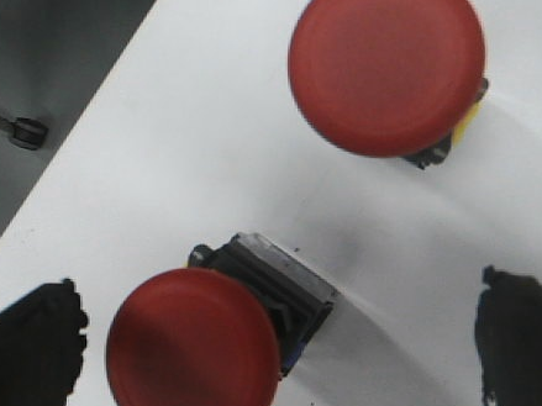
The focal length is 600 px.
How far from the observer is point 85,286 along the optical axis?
0.713 feet

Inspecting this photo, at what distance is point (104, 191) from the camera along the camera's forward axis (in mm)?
214

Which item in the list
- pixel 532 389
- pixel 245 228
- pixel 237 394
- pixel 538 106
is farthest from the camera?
pixel 245 228

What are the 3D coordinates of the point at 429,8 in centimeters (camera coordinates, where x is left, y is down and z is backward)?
(-3.0, -3.7, -11.4)

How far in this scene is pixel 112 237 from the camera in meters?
0.21

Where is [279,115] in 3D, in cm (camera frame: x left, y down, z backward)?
(-0.3, -2.9, -19.9)

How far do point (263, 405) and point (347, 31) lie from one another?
0.255 ft

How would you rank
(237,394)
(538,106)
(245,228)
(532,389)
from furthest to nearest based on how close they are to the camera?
(245,228) → (538,106) → (237,394) → (532,389)

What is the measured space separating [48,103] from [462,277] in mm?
1004

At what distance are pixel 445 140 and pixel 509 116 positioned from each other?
45mm

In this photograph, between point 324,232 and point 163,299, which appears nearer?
point 163,299

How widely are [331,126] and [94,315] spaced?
0.13m

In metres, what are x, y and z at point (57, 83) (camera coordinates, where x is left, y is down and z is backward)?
(0.372, -0.209, -1.059)

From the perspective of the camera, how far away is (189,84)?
206 millimetres

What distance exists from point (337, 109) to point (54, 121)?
3.371ft

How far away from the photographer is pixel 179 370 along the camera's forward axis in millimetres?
128

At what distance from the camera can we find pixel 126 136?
21.2 centimetres

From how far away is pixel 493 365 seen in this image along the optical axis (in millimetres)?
111

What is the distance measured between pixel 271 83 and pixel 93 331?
4.20 inches

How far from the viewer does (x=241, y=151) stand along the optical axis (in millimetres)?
202

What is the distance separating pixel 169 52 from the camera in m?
0.21

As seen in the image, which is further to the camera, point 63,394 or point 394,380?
point 394,380

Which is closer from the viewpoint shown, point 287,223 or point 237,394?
point 237,394
